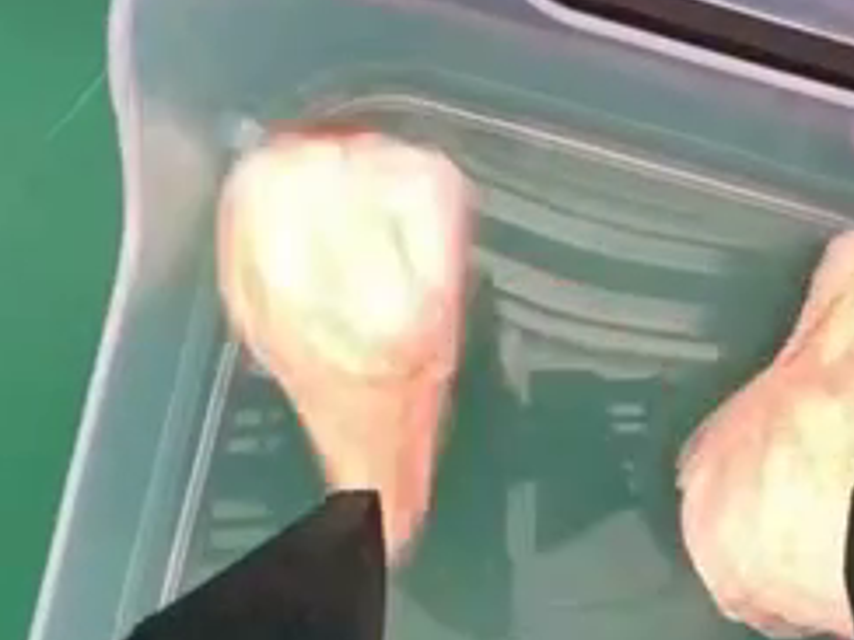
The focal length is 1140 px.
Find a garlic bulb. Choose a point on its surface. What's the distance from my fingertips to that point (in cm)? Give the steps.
Where the fingertips would meet: at (596, 546), depth ≈ 10.9 cm
Garlic bulb: at (341, 201), depth ≈ 15.9 cm
Ahead = object depth - fingertip depth = 15.9 - 10.9 = 5.0 cm
Right of the fingertips ≈ -3.1 cm
Down from the fingertips ≈ -4.0 cm
Total distance = sqrt(ahead^2 + right^2 + down^2) = sqrt(5.0^2 + (-3.1)^2 + (-4.0)^2) = 7.1 cm
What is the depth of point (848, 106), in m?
0.153
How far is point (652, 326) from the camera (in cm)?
20.4
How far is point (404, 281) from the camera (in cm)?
16.1
